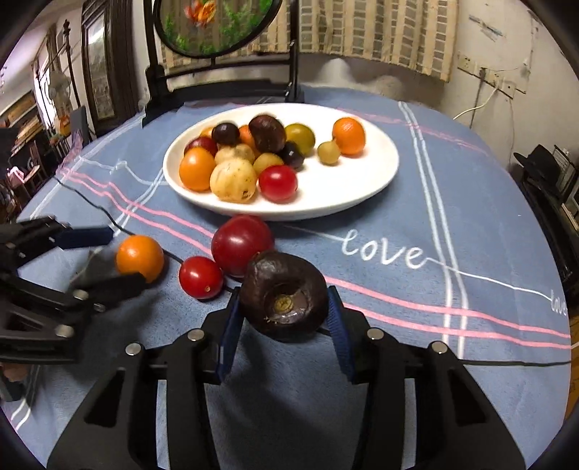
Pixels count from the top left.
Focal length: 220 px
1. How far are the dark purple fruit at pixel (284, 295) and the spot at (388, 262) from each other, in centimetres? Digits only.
8.5
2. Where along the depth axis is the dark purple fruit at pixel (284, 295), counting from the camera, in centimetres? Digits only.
11.2
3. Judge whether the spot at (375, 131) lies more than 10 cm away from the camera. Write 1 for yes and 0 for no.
1
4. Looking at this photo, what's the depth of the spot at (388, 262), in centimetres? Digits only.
15.0
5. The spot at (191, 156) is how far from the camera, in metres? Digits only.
0.178
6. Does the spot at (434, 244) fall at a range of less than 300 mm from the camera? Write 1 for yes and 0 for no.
1
